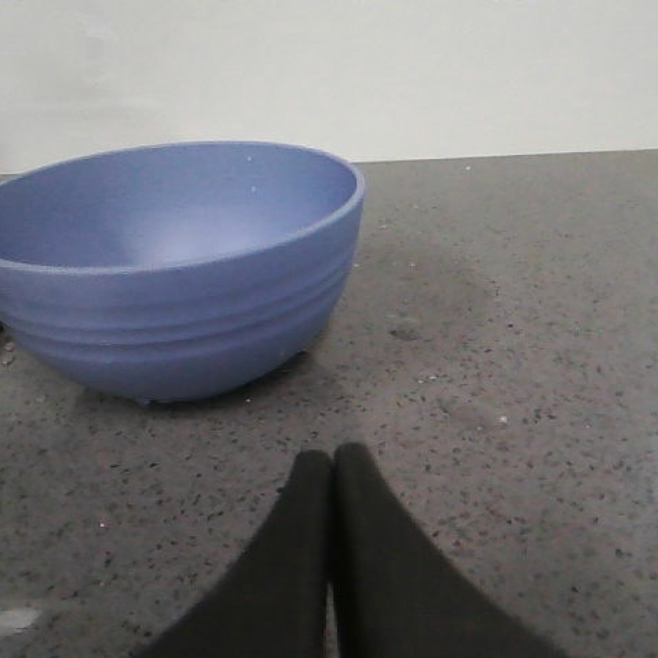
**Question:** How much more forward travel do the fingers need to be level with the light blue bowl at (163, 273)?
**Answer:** 0.082 metres

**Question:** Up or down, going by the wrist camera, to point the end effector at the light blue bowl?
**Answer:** up

